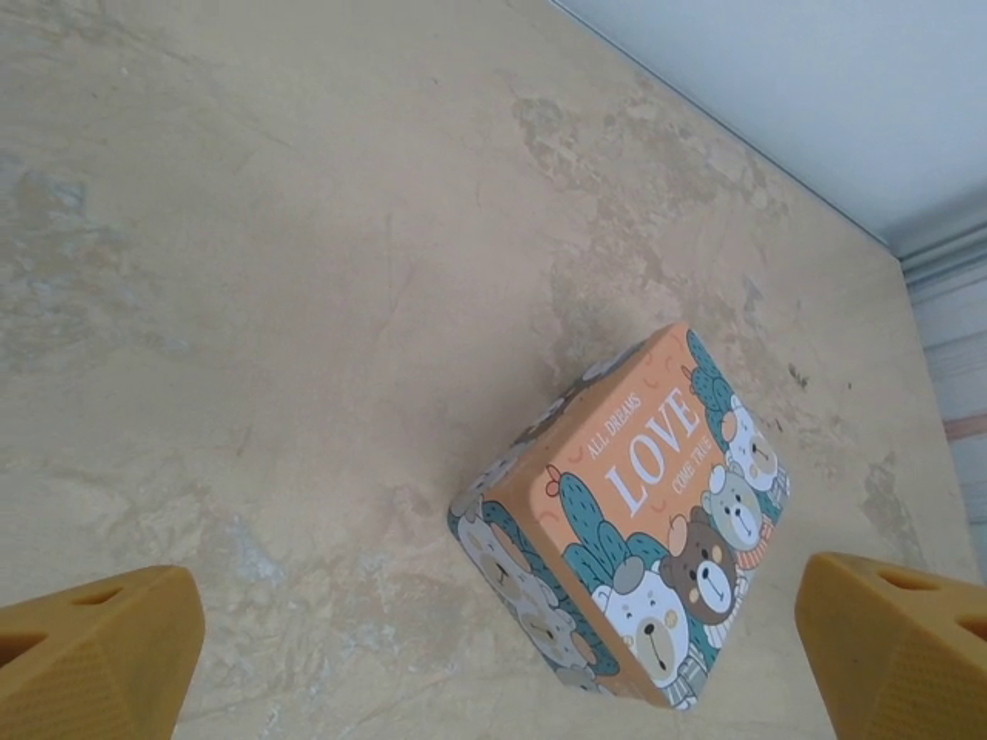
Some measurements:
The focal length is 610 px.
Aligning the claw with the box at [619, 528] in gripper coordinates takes 5.7 centimetres right and 11.8 centimetres down.
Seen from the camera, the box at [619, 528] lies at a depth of 28.1 centimetres.
